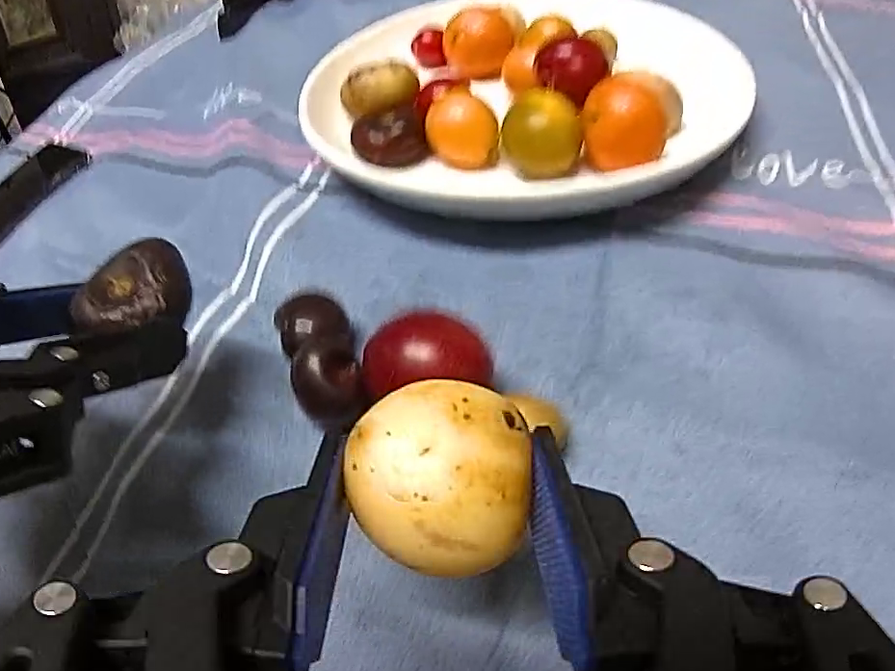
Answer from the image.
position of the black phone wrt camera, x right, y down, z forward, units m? (-0.315, -0.103, 0.397)
